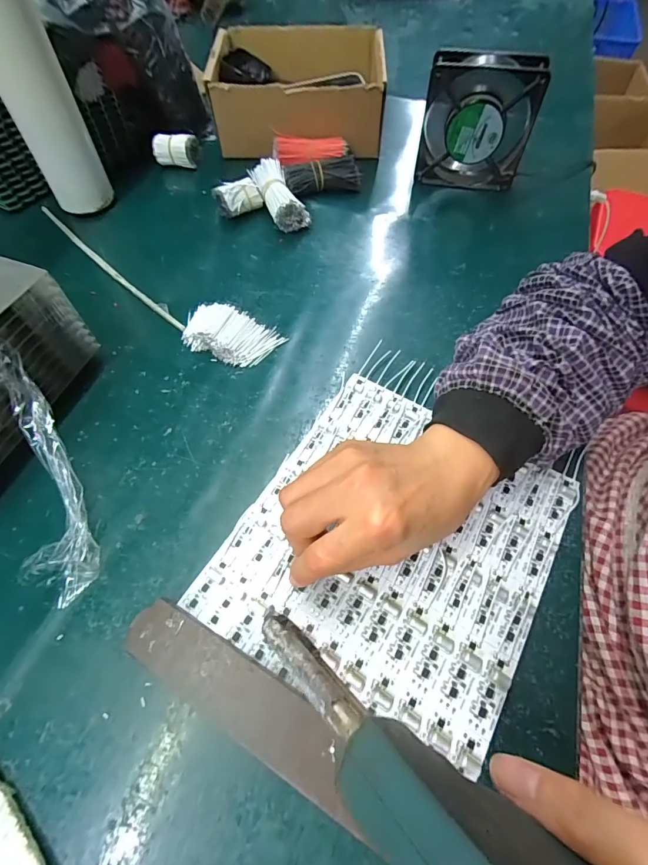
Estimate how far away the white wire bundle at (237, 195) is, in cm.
48.0
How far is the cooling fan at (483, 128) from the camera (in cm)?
46.6
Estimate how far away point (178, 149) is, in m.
0.53
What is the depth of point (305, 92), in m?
0.51
